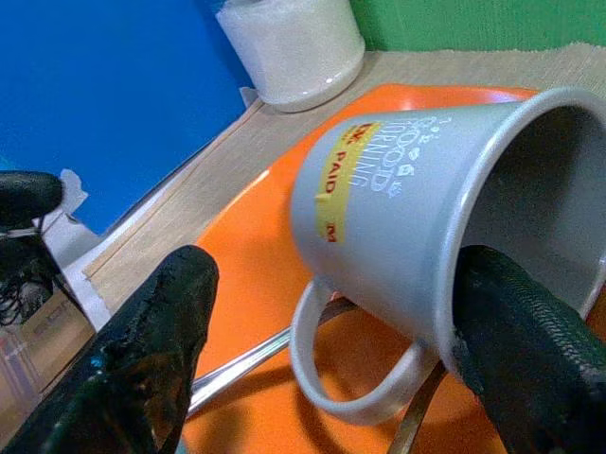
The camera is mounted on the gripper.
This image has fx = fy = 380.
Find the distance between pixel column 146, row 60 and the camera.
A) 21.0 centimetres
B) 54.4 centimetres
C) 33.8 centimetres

C

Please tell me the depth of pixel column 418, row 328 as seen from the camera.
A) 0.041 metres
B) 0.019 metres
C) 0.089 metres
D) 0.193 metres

C

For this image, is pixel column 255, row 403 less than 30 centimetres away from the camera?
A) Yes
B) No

A

